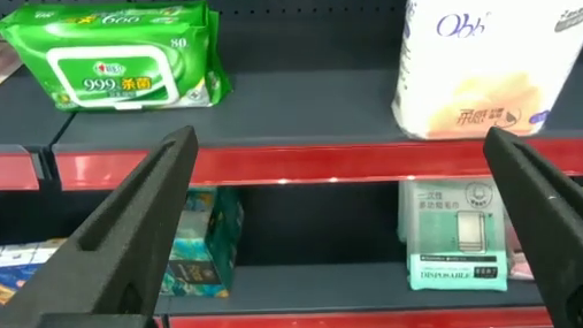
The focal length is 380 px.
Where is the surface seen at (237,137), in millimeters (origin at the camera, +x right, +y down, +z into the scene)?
(-55, -27, 395)

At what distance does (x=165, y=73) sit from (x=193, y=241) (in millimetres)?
268

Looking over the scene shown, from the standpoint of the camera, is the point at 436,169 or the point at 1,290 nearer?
the point at 436,169

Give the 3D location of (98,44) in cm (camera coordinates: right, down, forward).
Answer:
(-18.7, -11.6, 37.5)

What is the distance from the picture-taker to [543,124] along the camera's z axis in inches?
14.41

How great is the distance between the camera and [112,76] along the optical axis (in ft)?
1.303

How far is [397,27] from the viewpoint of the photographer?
0.555 m

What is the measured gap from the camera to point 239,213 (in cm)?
76.3

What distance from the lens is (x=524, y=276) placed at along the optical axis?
681 millimetres

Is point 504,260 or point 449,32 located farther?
point 504,260

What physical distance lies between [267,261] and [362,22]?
1.539ft

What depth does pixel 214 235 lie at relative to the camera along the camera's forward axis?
611 millimetres

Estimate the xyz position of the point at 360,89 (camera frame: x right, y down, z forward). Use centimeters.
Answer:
(8.3, -9.0, 44.9)

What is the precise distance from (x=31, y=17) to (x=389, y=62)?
40.1 cm

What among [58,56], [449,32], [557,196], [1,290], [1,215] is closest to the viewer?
[557,196]

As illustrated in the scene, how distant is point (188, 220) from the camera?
58.0cm

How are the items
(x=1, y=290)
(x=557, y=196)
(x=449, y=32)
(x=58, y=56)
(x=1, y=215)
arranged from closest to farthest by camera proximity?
1. (x=557, y=196)
2. (x=449, y=32)
3. (x=58, y=56)
4. (x=1, y=290)
5. (x=1, y=215)

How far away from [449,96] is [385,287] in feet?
1.529

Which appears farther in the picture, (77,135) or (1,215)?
(1,215)

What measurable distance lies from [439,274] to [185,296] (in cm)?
45.8

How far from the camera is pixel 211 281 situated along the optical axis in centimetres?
65.1

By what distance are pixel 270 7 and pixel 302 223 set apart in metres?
0.431

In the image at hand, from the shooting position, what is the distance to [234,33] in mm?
569
